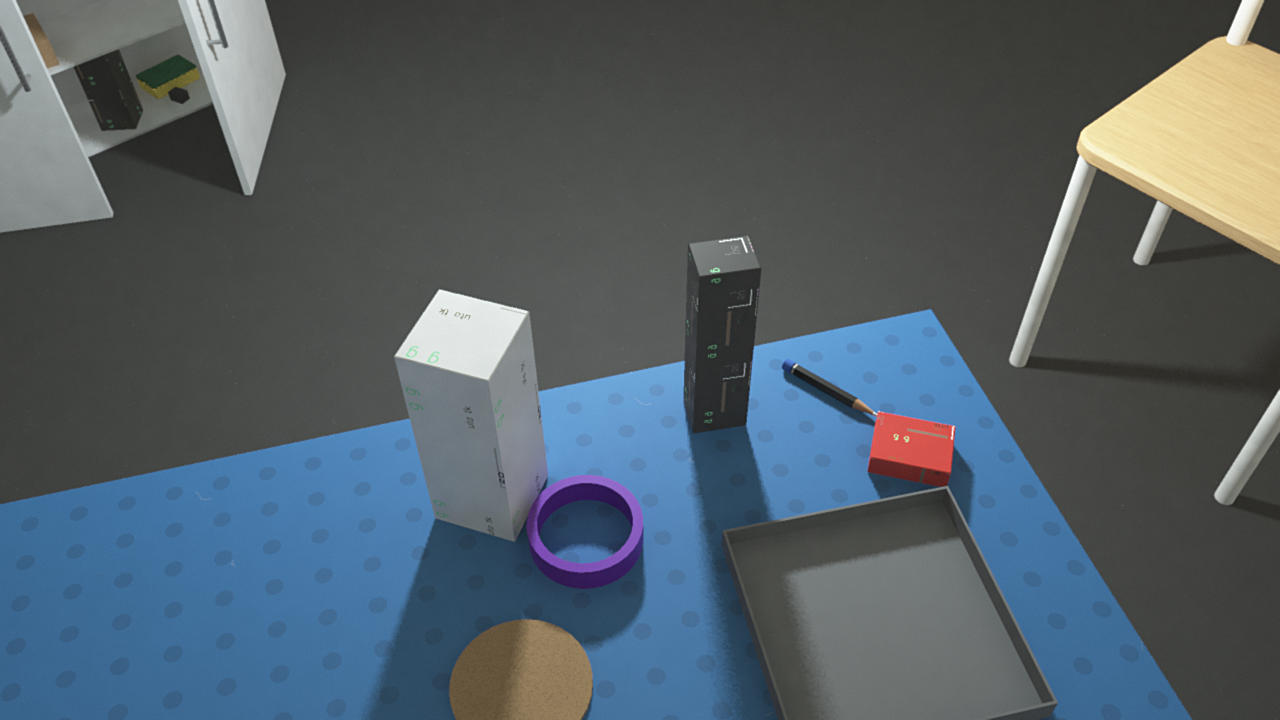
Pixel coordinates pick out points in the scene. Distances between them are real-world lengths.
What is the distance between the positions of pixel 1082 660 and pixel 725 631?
0.26 metres

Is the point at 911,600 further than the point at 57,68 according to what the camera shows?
No

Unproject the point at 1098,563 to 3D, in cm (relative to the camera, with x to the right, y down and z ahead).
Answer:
(67.2, 29.8, 164.5)

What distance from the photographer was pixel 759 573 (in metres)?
0.88

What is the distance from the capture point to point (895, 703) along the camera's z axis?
2.635ft

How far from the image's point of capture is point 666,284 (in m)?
2.05

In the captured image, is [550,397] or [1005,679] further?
[550,397]

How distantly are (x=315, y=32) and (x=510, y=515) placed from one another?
208.6 cm

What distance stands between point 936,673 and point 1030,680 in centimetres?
6.7

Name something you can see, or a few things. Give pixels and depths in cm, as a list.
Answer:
- box [720,332]: 88.6 cm

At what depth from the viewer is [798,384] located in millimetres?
1012

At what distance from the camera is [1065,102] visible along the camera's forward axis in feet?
7.95

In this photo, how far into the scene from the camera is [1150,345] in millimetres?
1938

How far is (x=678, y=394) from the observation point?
39.58 inches

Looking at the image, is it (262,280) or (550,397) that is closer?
(550,397)

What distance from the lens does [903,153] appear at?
2.31 metres

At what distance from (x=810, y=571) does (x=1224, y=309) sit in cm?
146.1

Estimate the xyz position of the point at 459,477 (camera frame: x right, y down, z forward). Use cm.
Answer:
(-13.8, 9.0, 85.9)
